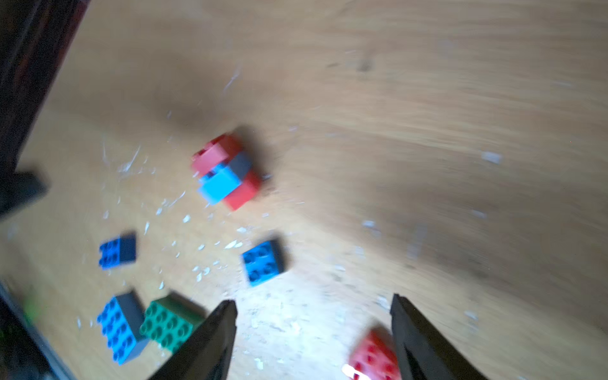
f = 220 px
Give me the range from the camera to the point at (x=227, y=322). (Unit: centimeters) 8.9 centimeters
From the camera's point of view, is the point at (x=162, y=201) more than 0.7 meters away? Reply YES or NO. NO
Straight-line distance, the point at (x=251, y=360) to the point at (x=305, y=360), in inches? 2.2 inches
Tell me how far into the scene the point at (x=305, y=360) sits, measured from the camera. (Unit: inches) 7.6 inches
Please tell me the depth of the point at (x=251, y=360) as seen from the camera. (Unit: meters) 0.210 meters
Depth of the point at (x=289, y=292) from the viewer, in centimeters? 20.9 centimeters
